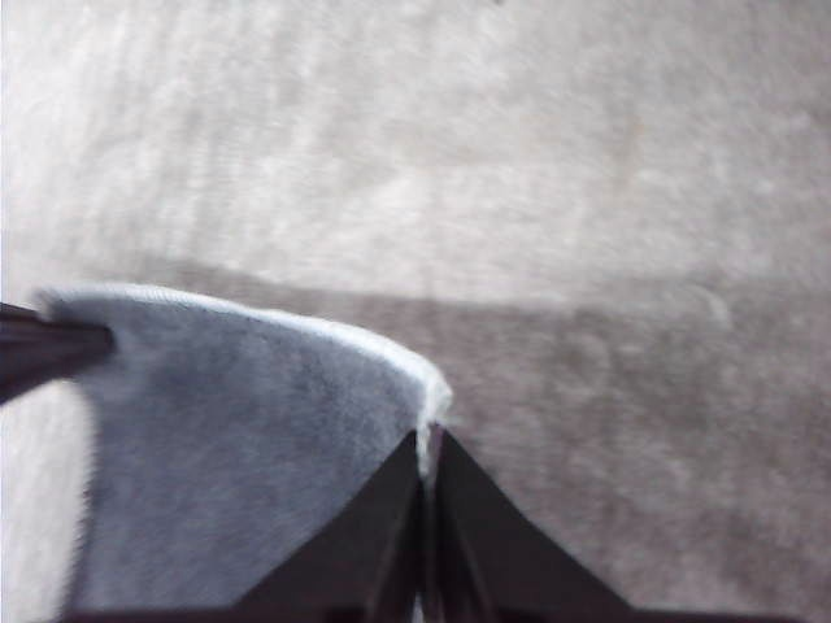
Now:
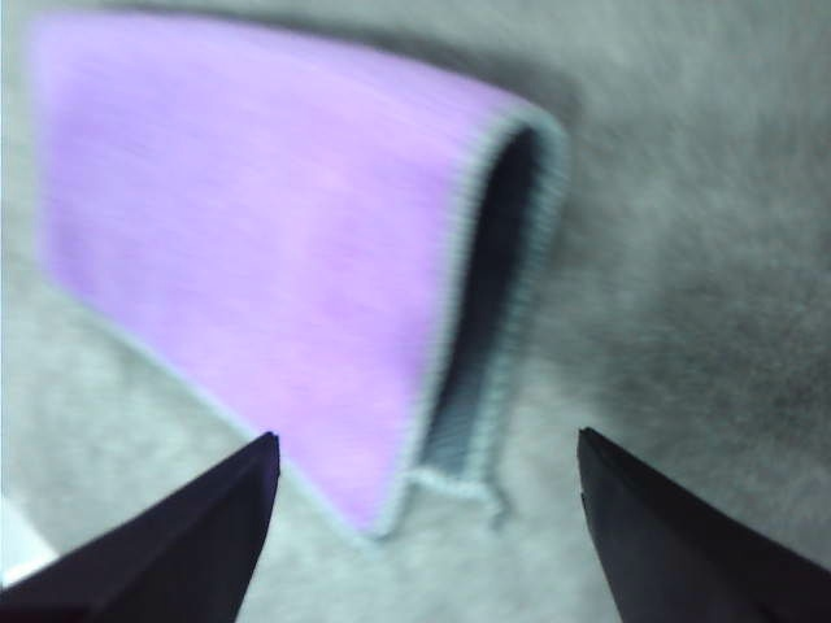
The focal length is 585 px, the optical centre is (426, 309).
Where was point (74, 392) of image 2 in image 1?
out of view
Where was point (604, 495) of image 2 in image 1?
on the gripper
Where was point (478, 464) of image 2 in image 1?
out of view
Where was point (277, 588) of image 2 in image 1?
out of view
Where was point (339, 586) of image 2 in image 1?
out of view
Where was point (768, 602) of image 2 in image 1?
on the gripper
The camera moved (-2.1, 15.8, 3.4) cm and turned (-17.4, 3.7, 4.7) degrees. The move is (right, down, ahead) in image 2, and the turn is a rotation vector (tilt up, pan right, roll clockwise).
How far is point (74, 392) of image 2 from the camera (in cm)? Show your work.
Same point in image 1: out of view, so can't triangulate
Estimated depth ≈ 29.3 cm
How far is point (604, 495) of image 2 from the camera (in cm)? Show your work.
Same point in image 1: it moves with the camera, so can't triangulate
Estimated depth ≈ 10.8 cm
